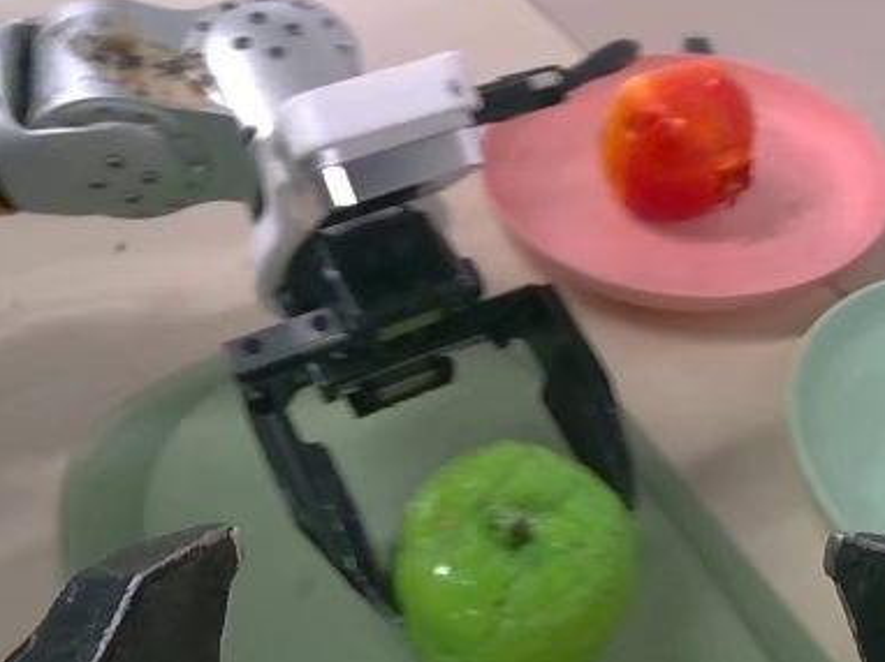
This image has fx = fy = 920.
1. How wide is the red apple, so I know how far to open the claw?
about 2.6 in
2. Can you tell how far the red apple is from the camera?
about 15.5 in
